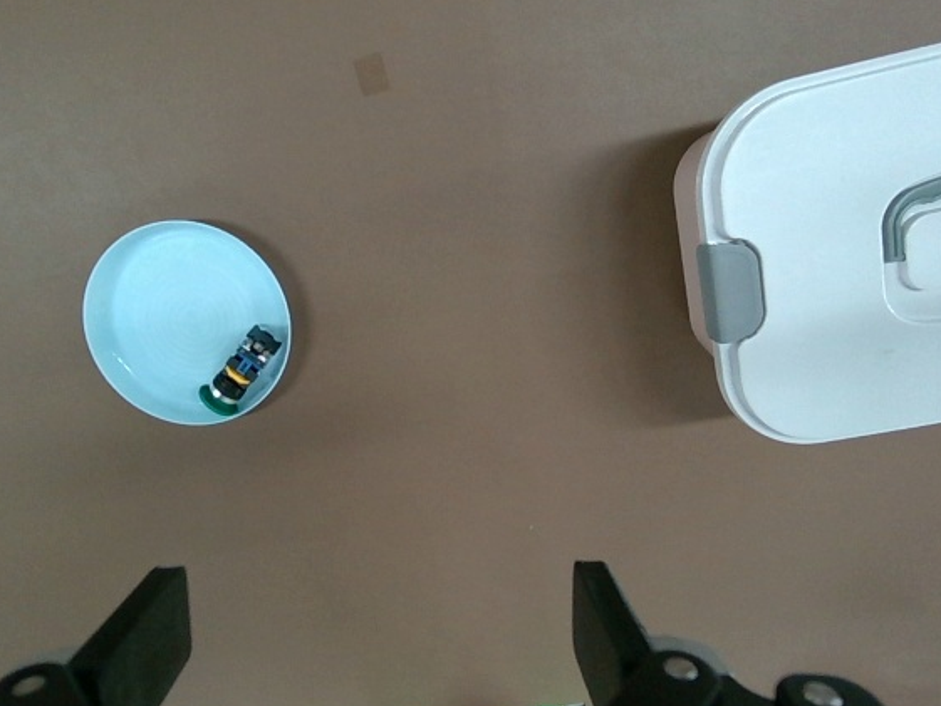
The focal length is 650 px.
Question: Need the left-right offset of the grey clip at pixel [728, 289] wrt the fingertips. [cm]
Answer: From here, 20.1 cm to the right.

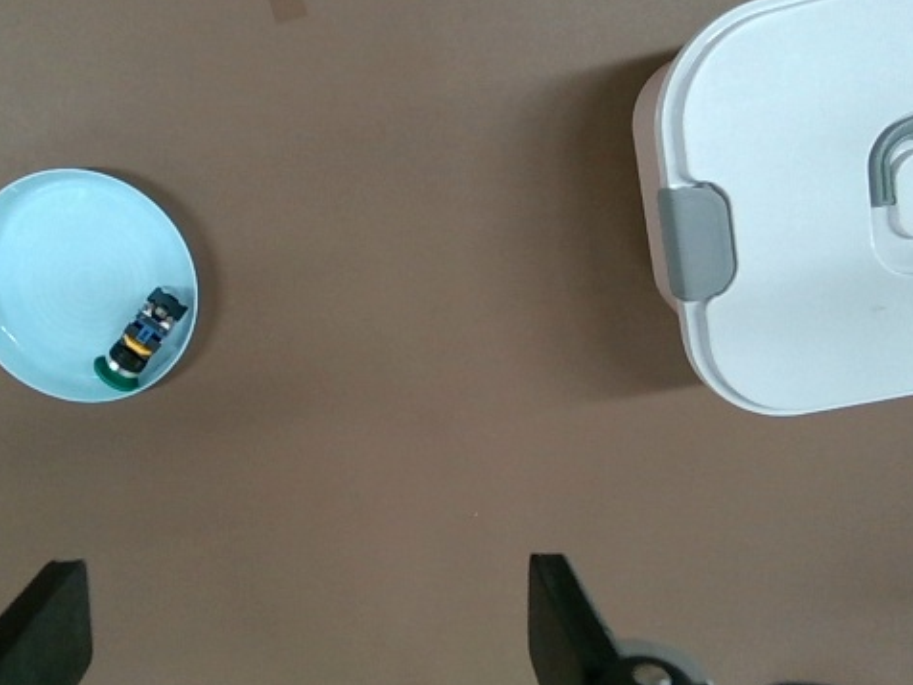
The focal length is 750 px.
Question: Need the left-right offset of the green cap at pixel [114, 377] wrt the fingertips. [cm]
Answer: From here, 18.1 cm to the left.

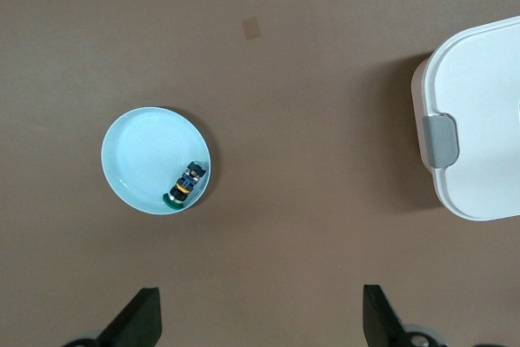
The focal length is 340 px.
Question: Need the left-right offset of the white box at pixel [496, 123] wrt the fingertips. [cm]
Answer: From here, 25.9 cm to the right.

